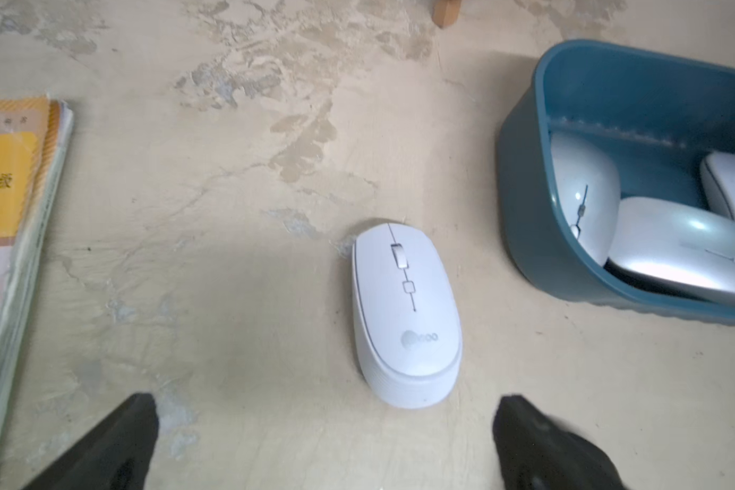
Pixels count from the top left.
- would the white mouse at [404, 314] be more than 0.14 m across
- no
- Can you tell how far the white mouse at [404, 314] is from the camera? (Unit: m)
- Estimated at 0.190 m.
